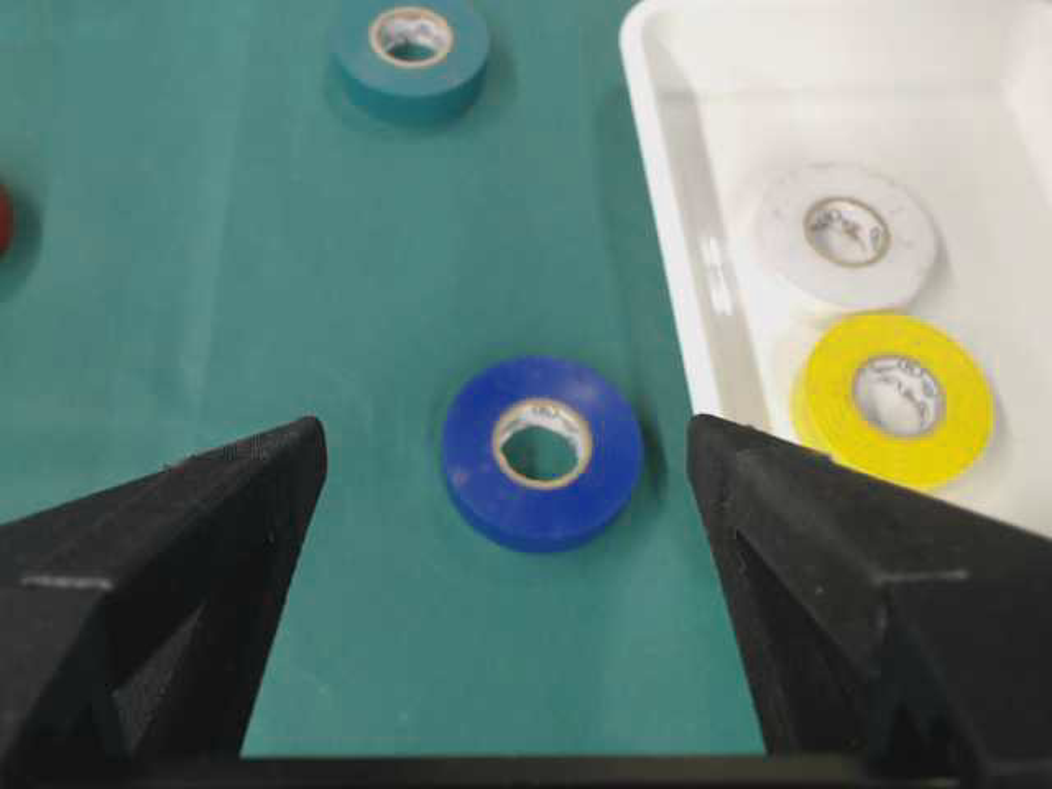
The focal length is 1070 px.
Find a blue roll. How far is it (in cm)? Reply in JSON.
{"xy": [564, 398], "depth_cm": 40.1}
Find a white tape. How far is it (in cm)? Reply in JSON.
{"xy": [842, 230], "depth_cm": 45.7}
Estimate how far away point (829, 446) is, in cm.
40.0
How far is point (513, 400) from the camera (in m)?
0.40
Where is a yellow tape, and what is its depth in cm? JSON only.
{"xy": [878, 365], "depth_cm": 41.7}
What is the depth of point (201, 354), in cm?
41.5
